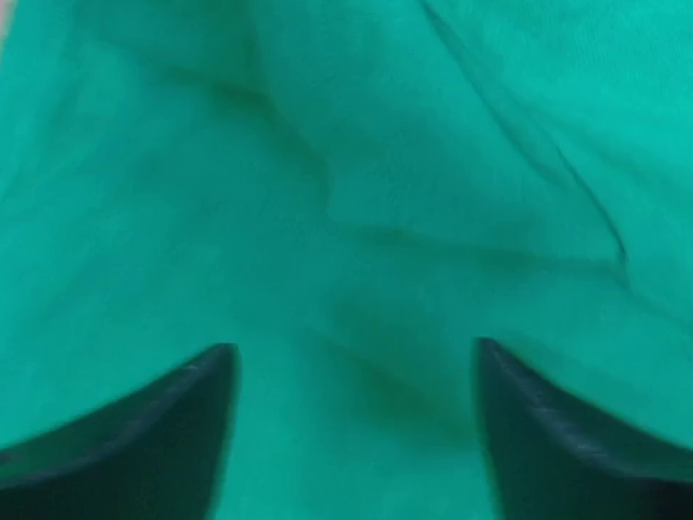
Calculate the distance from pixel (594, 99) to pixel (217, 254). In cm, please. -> 12.9cm.
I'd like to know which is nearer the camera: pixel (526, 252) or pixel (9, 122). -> Pixel (526, 252).
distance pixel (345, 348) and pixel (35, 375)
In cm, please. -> 12.9cm.
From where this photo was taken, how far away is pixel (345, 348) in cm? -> 18.8cm.
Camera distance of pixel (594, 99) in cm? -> 16.0cm.
